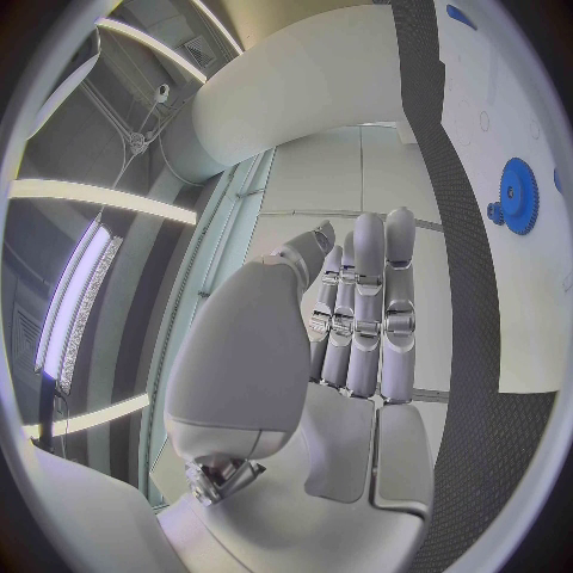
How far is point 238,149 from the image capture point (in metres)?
1.335

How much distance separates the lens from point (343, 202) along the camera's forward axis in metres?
1.110

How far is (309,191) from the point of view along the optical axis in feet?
4.050

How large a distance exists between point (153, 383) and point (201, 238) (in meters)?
1.364

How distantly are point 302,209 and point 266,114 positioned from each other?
0.714 meters

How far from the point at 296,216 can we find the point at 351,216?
16.22 inches

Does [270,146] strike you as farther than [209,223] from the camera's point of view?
No

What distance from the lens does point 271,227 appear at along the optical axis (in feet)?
4.110

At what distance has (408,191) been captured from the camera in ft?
3.146

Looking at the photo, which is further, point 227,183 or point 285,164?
point 227,183

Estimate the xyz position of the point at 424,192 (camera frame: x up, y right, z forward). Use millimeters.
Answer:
(582, 1033, 912)

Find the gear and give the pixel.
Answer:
(516, 195)

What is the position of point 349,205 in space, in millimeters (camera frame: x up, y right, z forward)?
(478, 435, 1089)

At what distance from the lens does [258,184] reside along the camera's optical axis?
2.046m

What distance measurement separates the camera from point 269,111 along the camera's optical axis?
0.996 meters

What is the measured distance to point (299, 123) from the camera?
42.42 inches

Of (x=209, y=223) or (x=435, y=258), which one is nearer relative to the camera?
(x=435, y=258)

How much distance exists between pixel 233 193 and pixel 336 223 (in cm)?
163.0
